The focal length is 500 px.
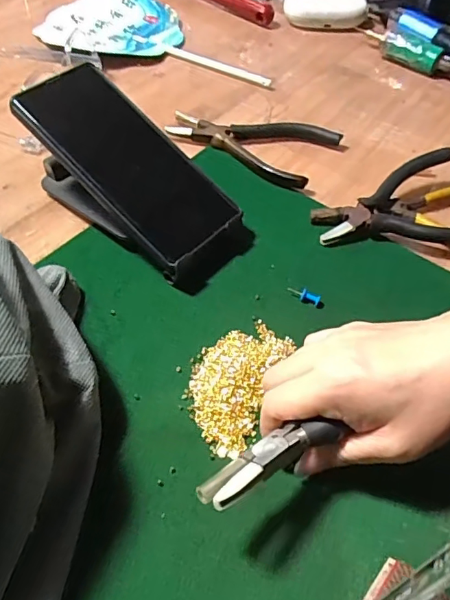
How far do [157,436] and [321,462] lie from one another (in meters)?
0.090

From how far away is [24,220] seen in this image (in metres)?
0.380

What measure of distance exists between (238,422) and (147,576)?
0.090m

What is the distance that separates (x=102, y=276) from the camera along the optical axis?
346 mm

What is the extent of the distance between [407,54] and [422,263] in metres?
0.280

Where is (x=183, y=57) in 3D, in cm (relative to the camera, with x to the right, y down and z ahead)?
(-4.4, -25.2, 53.2)

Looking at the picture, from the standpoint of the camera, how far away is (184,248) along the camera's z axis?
33.5 cm

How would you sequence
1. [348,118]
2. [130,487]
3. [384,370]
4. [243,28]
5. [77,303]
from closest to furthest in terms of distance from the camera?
[384,370] → [130,487] → [77,303] → [348,118] → [243,28]

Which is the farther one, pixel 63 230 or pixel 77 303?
pixel 63 230

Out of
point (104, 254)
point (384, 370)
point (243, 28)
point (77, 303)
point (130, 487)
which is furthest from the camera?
point (243, 28)

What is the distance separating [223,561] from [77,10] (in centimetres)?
59.6

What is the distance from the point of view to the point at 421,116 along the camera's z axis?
0.489 m

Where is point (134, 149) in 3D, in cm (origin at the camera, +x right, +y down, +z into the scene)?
(-6.4, -10.6, 35.8)

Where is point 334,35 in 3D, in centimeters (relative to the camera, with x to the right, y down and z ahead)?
(12.3, -29.9, 58.4)

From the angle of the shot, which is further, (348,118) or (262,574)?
(348,118)

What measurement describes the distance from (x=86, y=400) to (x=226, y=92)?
36.3cm

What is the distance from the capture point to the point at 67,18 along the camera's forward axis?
579 mm

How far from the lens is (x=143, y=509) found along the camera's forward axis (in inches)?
10.03

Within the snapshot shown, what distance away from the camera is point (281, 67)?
542 mm

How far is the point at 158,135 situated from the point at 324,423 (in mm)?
242

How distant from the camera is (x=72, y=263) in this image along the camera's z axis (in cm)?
35.2

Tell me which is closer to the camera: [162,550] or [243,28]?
[162,550]

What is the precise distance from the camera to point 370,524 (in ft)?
0.830
